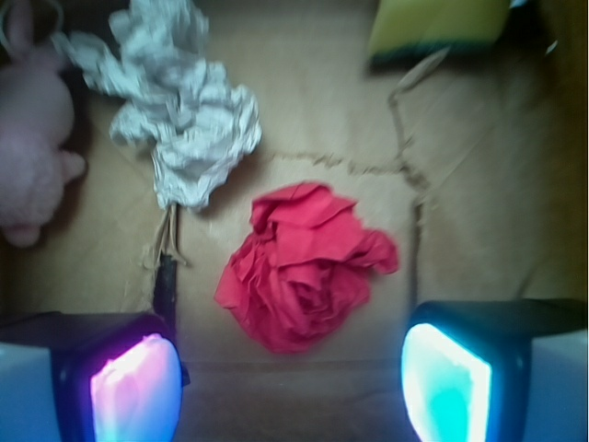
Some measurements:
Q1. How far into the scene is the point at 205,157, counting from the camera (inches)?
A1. 4.2 in

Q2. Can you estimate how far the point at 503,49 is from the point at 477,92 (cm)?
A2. 2.5 cm

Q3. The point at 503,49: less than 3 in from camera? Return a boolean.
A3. false

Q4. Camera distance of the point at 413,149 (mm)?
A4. 139 mm

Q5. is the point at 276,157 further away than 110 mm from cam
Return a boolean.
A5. true

